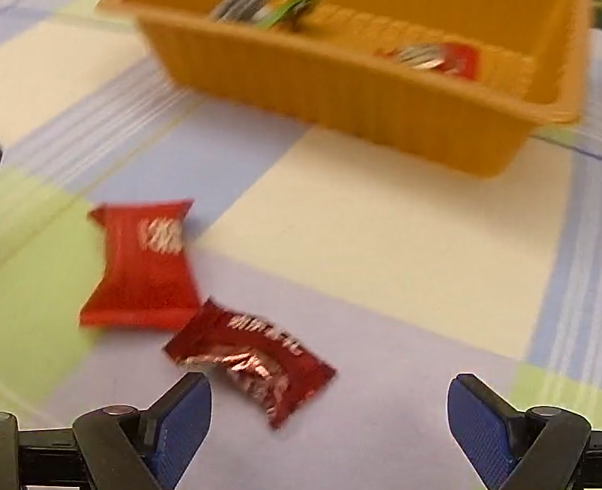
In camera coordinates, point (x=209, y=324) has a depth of 20.0 centimeters.
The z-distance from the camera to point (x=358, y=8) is 42.6 centimeters.
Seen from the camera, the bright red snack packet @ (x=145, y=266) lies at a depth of 21.8 centimeters.
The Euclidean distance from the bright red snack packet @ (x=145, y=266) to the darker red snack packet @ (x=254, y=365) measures 6.5 centimeters.
